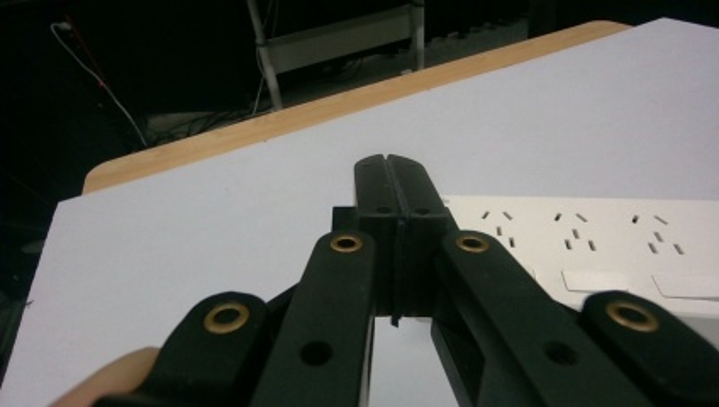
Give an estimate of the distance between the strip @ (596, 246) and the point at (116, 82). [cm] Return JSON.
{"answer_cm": 220.9}
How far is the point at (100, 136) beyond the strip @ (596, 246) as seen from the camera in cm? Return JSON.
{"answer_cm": 108.7}
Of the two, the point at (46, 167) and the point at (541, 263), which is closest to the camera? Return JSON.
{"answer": "point at (541, 263)"}
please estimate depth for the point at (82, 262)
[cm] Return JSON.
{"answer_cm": 29.1}
